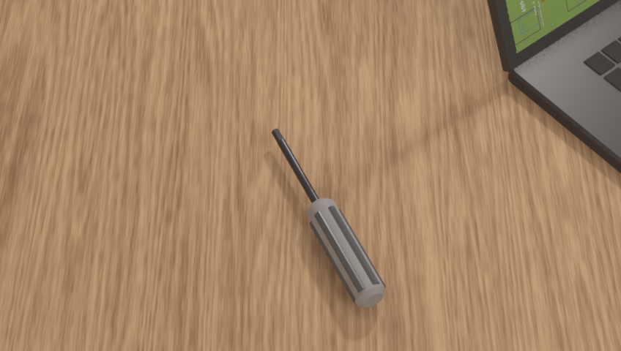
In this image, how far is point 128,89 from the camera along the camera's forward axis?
0.81m

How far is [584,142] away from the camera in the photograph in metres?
0.81

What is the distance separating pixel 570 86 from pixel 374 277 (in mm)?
223

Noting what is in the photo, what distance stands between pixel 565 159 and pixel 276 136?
0.20 meters

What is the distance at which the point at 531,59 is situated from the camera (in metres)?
0.84

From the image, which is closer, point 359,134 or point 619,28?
point 359,134

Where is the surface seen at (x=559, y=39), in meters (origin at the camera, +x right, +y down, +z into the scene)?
(0.180, -0.099, 0.854)

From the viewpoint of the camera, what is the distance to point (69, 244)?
2.407 ft

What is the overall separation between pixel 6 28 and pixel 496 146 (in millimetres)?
357

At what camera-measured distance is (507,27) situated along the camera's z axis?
2.688 ft

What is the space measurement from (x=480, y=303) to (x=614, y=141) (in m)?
0.16

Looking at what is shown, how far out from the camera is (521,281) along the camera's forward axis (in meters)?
0.74

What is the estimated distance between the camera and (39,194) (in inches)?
29.73

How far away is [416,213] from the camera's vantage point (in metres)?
0.77

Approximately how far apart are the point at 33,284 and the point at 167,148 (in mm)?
132

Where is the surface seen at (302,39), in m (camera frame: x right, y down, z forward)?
(-0.006, -0.099, 0.854)

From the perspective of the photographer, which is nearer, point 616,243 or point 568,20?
point 616,243

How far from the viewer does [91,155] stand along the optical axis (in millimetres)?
777

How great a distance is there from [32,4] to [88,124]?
4.89 inches

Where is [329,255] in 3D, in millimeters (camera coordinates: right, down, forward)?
(12, 50, 727)
